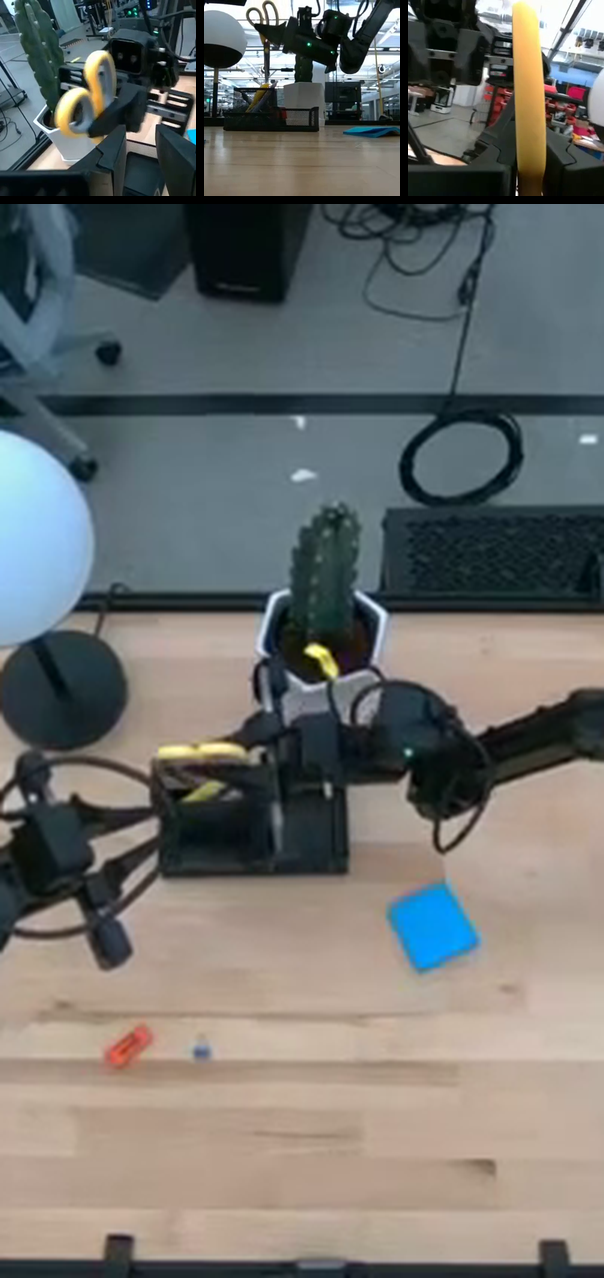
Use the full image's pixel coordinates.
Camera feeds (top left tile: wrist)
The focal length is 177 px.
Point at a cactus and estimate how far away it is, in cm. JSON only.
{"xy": [39, 46], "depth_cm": 29.3}
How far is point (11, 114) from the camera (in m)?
2.405
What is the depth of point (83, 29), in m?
5.662
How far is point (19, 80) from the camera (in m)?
3.438
